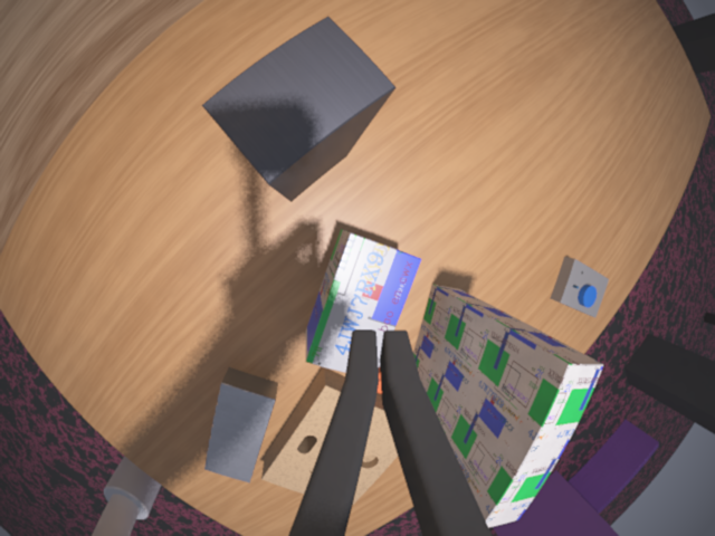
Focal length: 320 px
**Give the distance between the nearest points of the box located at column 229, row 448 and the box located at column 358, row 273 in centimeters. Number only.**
7.3

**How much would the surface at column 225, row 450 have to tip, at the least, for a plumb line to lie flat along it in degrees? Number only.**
90

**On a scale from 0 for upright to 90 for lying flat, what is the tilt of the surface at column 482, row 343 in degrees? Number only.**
0

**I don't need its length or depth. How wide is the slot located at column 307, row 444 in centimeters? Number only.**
1.6

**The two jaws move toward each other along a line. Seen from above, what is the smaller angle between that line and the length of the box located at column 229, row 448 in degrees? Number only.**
71

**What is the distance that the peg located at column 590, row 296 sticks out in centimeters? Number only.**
1.2

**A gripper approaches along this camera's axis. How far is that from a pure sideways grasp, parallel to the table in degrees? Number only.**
77

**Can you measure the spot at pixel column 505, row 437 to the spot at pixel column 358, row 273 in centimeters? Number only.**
17.6

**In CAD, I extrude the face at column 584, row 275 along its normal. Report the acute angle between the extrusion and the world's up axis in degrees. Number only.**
0

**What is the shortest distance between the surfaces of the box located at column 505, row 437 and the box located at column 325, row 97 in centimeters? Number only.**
17.2

